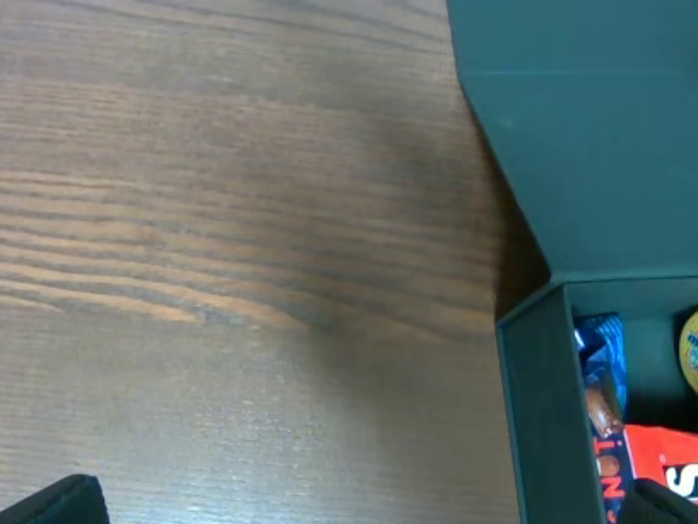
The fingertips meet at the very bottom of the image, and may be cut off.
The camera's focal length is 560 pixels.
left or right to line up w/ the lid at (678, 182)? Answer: right
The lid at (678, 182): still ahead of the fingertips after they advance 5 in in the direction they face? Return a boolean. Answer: true
